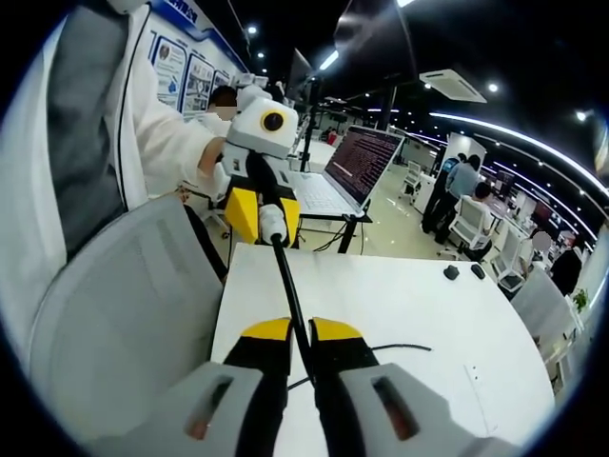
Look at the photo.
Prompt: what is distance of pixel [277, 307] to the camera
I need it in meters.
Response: 0.404 meters

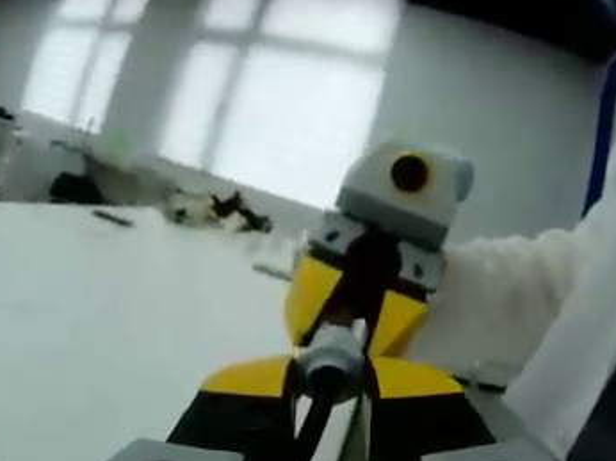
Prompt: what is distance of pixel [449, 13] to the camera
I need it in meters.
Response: 2.286 meters

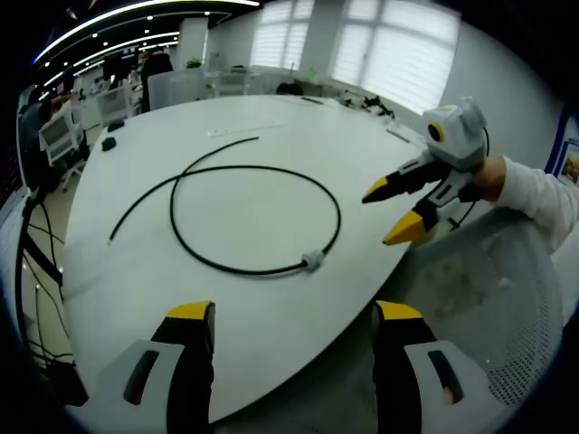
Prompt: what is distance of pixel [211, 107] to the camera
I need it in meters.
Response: 0.574 meters

